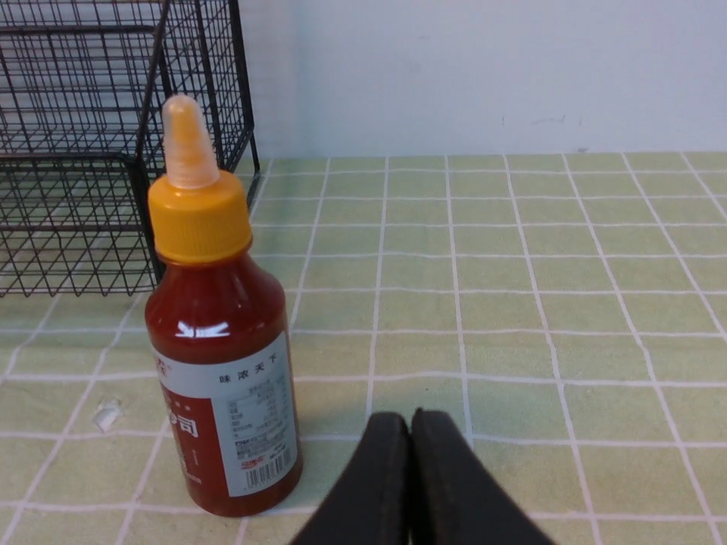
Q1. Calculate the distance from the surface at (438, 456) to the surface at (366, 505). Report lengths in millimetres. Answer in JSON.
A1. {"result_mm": 16}

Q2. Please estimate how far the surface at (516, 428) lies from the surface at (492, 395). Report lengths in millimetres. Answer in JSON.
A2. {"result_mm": 24}

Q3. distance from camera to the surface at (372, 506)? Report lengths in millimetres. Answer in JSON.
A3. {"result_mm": 83}

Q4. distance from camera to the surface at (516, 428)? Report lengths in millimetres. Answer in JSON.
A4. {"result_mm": 331}

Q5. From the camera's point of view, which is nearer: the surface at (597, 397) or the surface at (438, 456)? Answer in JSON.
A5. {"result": "surface at (438, 456)"}

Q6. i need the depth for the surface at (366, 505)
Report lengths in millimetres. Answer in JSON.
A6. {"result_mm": 83}

